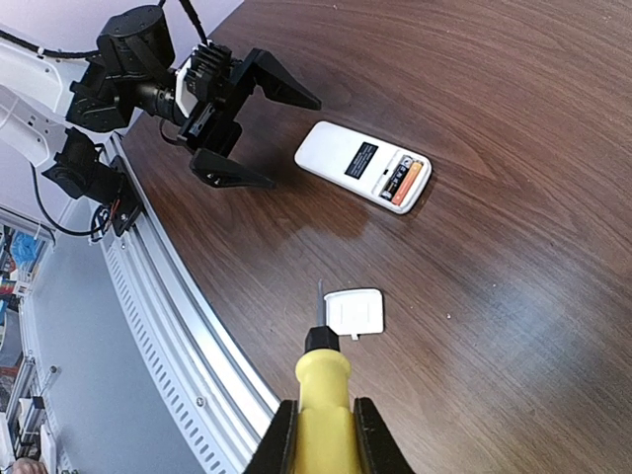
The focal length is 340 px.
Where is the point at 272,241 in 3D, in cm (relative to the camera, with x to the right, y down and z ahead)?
(-4.8, 0.7, 33.3)

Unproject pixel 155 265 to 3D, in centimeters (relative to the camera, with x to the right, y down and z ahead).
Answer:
(-21.8, 4.0, 40.5)

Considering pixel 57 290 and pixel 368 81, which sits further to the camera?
pixel 57 290

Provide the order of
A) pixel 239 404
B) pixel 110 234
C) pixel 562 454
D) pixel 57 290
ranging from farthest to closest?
1. pixel 57 290
2. pixel 110 234
3. pixel 239 404
4. pixel 562 454

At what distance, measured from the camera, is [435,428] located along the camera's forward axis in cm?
21.3

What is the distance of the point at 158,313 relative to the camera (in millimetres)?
372

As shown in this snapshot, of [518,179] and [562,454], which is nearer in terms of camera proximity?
[562,454]

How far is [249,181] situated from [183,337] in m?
0.192

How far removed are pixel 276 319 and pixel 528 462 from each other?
24.9 cm

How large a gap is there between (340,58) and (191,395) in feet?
1.416

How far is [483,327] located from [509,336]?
0.021 metres

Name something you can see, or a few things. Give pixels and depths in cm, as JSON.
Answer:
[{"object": "screwdriver", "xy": [321, 395], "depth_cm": 8.9}, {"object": "remote control", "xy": [360, 163], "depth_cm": 29.5}, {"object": "batteries", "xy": [405, 181], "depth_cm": 27.6}, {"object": "small white cover", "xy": [355, 311], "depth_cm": 26.9}]

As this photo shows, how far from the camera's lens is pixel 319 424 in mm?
76

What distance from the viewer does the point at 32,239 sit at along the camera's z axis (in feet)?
2.110

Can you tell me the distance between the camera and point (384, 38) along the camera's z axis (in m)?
0.363

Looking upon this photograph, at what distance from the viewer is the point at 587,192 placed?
0.214 meters

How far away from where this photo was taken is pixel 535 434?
0.584 ft

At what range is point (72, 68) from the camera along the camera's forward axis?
25.8 centimetres
